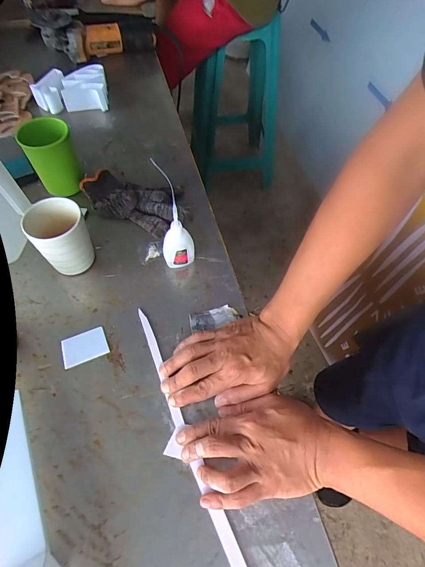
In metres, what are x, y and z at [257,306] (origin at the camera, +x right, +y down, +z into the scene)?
(0.180, 0.093, 1.333)

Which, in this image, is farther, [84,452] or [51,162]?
[51,162]

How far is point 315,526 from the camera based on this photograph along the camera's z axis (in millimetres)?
333

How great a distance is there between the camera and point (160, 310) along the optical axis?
461 millimetres

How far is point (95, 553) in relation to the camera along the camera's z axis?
32.0 cm

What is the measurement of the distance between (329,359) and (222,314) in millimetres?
846

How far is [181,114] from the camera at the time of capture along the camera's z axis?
2.297m

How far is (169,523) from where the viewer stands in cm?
33.3

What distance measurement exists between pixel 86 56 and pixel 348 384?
39.26 inches

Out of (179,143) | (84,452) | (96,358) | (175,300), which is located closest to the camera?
(84,452)

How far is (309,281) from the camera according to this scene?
37.1 cm

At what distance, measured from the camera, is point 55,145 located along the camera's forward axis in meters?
0.501

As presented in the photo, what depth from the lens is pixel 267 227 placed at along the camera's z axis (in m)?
1.585

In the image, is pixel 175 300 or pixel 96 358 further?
pixel 175 300

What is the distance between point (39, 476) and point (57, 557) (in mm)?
76

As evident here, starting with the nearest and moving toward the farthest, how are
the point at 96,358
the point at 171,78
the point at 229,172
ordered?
the point at 96,358
the point at 171,78
the point at 229,172

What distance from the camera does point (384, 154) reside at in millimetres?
300

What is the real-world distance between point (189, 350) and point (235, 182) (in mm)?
1446

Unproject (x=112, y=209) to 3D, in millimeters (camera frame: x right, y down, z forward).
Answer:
(-164, -121, 549)

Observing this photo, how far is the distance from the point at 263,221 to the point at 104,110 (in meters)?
1.019

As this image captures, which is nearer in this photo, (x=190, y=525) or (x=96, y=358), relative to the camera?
(x=190, y=525)

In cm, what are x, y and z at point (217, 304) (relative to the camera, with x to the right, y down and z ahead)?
(0.7, 3.0, 46.4)

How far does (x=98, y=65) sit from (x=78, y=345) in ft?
2.201
